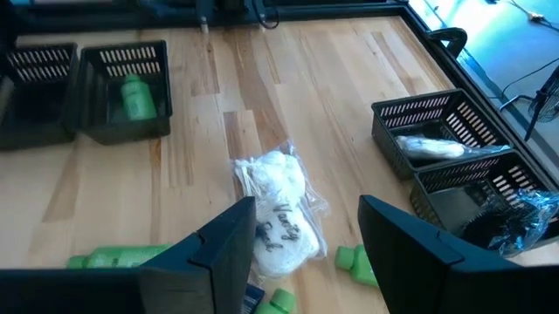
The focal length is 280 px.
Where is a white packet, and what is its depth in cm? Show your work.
Pixel: (279, 205)
Endpoints: (274, 149), (294, 270)
Size in pixels = √((294 − 274)² + (270 − 149)²) = 123 px
True size ≈ 14.7 cm
Depth = focal length × true size ÷ size in pixels = 280 × 14.7 ÷ 123 = 33.5 cm
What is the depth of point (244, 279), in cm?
8.6
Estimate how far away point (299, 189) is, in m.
0.342
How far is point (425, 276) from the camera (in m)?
0.065
